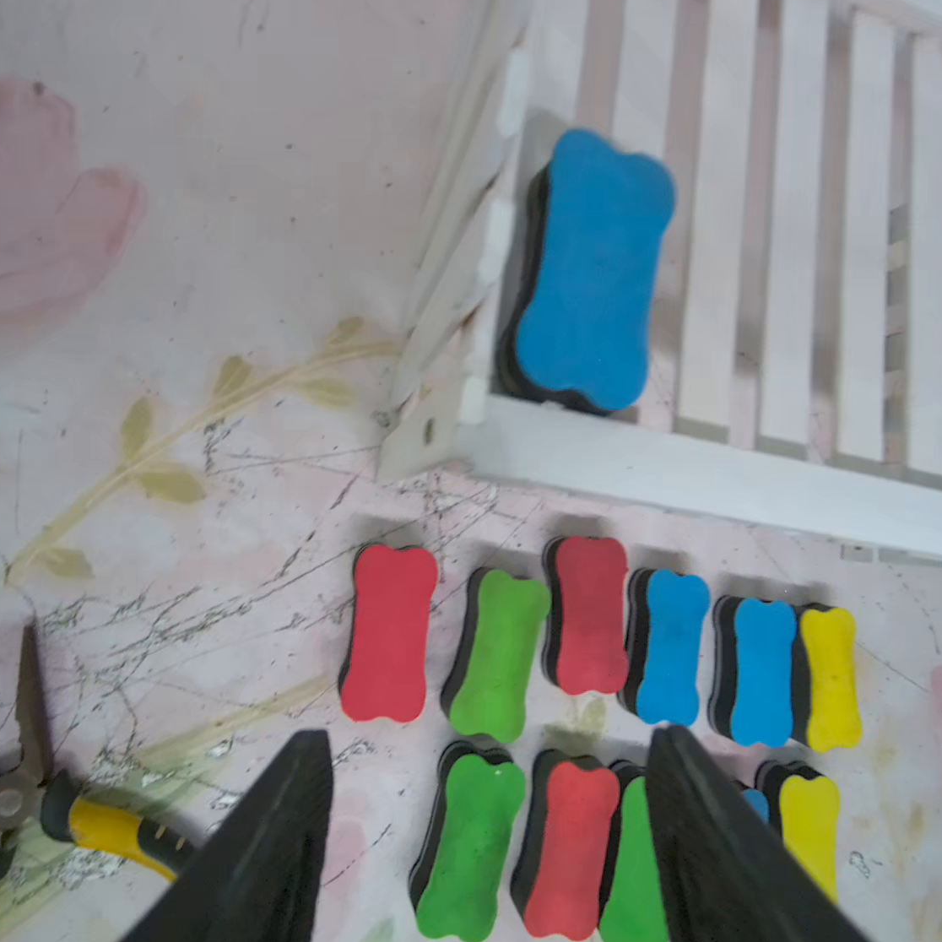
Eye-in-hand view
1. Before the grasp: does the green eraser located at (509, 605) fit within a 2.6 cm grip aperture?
no
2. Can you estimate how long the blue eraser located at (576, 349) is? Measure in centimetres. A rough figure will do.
7 cm
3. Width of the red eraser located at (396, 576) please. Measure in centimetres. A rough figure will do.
3 cm
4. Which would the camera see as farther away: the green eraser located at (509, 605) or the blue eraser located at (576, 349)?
the green eraser
